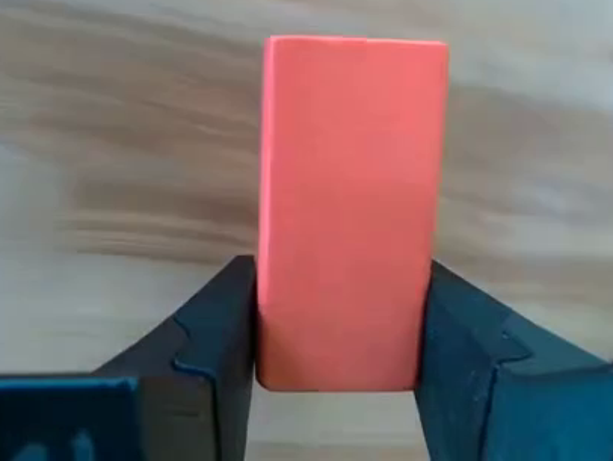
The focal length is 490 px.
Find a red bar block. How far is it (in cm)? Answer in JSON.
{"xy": [355, 89], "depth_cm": 7.9}
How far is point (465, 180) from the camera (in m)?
0.15
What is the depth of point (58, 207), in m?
0.13
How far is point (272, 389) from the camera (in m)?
0.09
